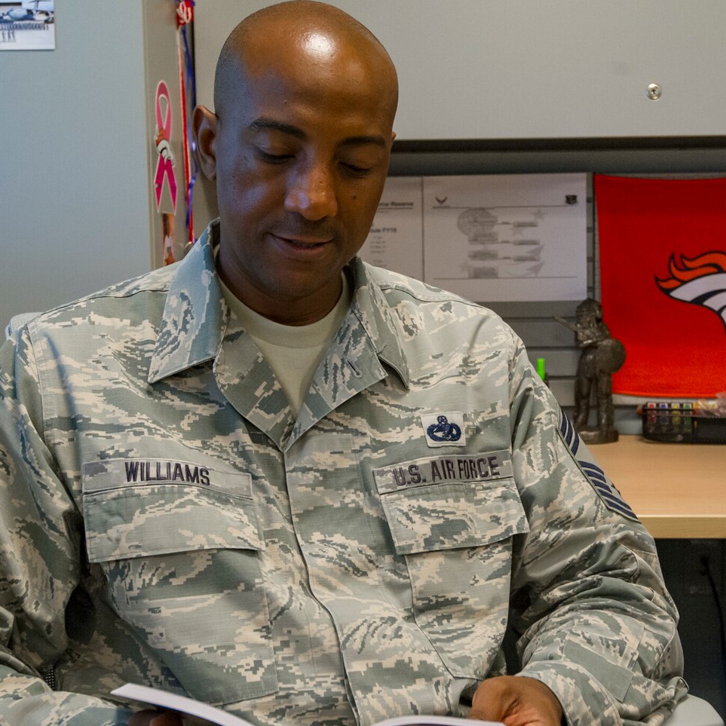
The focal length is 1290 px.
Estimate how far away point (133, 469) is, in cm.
114.8
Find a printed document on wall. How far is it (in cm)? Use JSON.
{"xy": [506, 237], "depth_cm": 199.1}
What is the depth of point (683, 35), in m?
1.742
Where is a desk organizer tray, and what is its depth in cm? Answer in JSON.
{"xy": [721, 427], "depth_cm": 193.2}
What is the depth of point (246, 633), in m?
1.134
